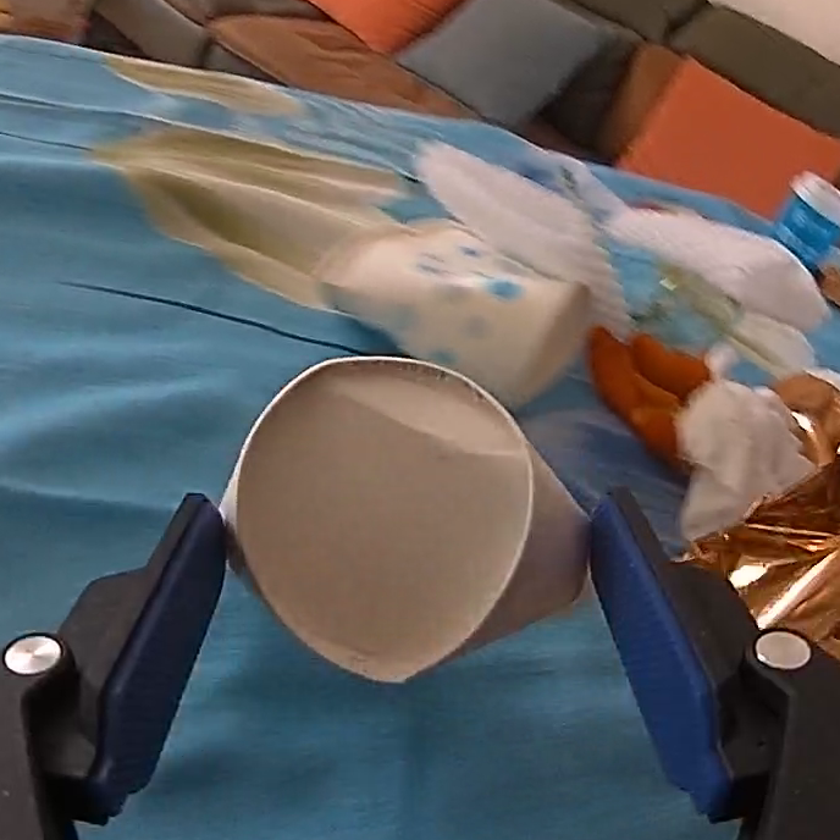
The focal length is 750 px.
need width of the paper cup at x=393, y=514
Use centimeters.
4.5 centimeters
What's the 3D distance the gold wrapper at x=827, y=563 to the paper cup at x=393, y=514, in centimeters?
10.7 centimeters
